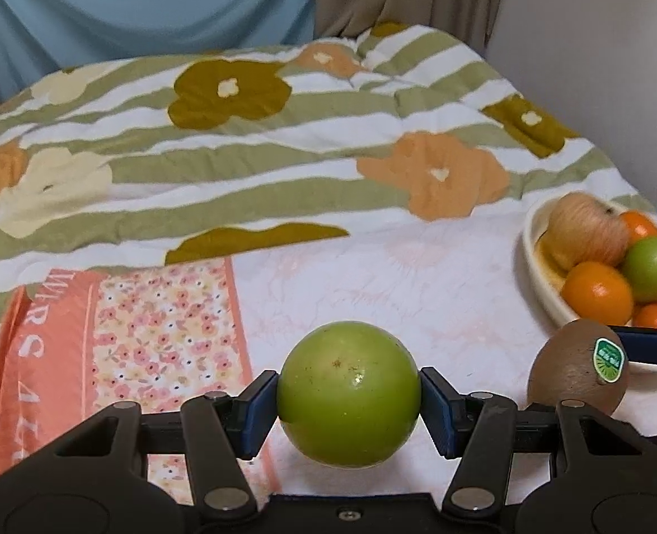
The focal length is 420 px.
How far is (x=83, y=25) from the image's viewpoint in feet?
3.24

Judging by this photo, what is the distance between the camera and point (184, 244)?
0.58 m

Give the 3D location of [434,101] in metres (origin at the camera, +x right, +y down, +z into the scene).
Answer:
(0.220, -0.352, 0.816)

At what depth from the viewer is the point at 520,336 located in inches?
10.82

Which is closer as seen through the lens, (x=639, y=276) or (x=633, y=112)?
(x=639, y=276)

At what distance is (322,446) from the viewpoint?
13.0 cm

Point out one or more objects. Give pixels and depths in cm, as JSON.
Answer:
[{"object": "green apple", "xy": [349, 394], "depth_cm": 12.6}]

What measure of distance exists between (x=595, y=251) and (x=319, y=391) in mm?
256

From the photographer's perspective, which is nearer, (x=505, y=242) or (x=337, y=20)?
(x=505, y=242)

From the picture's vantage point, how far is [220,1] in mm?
1115

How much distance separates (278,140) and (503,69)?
98.7 centimetres

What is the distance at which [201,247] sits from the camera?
1.892ft

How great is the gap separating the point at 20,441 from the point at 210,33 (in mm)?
1339

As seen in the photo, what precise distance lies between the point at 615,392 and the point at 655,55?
1.05 meters

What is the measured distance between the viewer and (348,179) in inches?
26.11

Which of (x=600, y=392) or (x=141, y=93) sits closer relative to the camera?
(x=600, y=392)

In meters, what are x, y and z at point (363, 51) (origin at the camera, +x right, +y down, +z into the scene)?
(0.094, -0.624, 1.093)

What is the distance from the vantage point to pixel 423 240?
1.108 feet
